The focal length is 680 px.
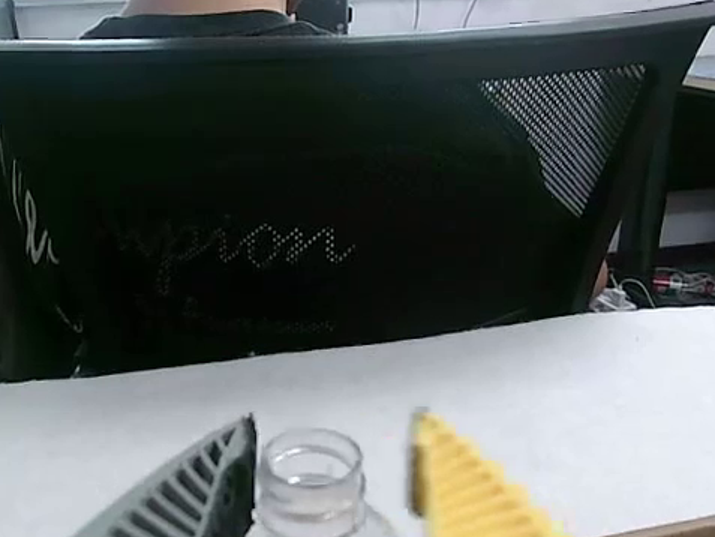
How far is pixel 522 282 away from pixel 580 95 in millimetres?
183

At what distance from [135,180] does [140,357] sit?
19.8cm

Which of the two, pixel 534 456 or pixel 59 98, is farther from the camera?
pixel 59 98

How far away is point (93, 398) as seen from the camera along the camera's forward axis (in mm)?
349

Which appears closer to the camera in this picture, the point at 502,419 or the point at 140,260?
the point at 502,419

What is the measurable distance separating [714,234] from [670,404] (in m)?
2.64

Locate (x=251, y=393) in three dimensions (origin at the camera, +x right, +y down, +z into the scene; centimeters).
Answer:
(-5.6, 6.6, 35.4)

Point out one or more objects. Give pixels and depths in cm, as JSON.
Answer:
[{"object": "bottle", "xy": [312, 500], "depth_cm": 13.2}]

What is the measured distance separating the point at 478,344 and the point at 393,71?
0.17 metres

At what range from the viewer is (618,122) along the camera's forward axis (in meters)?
0.53

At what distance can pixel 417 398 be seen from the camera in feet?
1.15

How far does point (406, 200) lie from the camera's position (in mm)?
514

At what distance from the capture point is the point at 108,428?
1.063ft

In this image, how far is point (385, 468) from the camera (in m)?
0.30

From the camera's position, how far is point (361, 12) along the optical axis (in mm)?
2203

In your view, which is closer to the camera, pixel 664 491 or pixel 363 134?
pixel 664 491

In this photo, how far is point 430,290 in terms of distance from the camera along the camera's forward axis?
1.893 ft

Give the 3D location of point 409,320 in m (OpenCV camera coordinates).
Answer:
(0.045, 0.045, 0.588)
